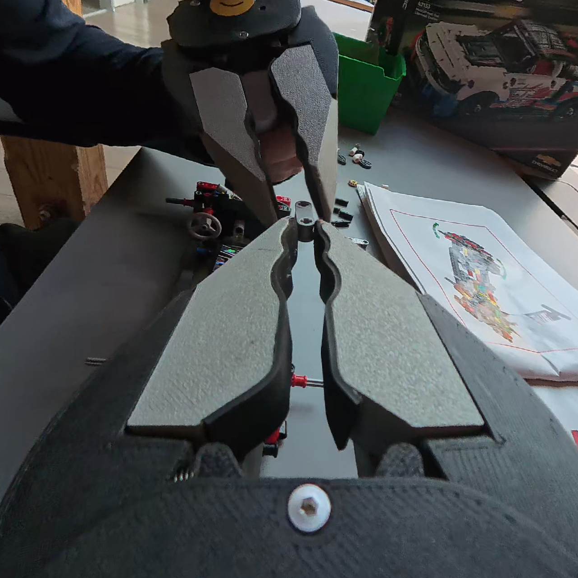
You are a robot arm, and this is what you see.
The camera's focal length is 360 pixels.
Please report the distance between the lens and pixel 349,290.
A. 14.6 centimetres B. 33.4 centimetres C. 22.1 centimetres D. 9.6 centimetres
D.
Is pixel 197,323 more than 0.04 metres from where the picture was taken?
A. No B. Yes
B.
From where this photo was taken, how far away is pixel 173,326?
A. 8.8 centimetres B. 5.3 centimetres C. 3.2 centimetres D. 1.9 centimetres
A.
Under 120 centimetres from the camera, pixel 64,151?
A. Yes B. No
A.
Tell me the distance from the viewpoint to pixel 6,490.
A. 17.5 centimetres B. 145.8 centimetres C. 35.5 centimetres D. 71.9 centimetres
A.
